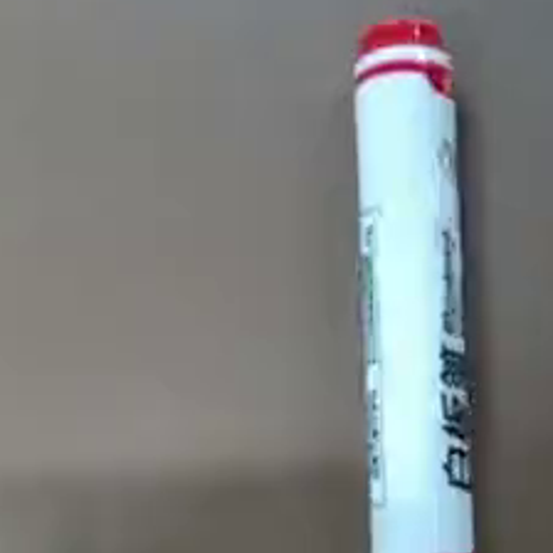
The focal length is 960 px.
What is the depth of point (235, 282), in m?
0.156
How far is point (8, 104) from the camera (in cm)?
16.9
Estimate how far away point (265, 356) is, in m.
0.154
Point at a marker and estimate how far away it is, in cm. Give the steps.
Position in the image: (411, 240)
Opposite edges: (369, 496), (470, 492)
Apparent span = √((470 − 369)² + (496 − 492)²) = 101 px
Real span ≈ 1.5 cm
Depth = focal length × real span ÷ apparent span = 960 × 1.5 ÷ 101 = 14.3 cm
